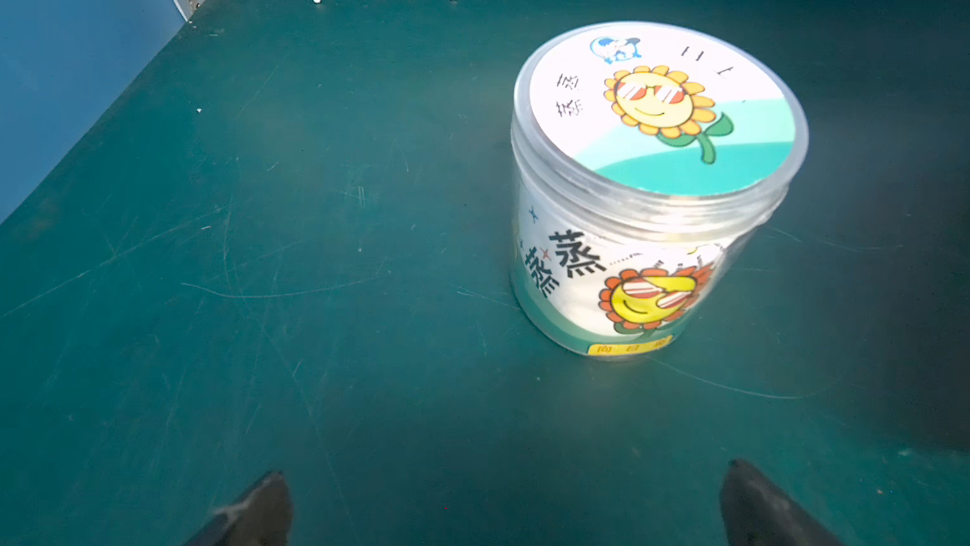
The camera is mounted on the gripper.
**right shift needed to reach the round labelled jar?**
Yes

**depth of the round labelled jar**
The estimated depth of the round labelled jar from the camera is 11.4 cm.

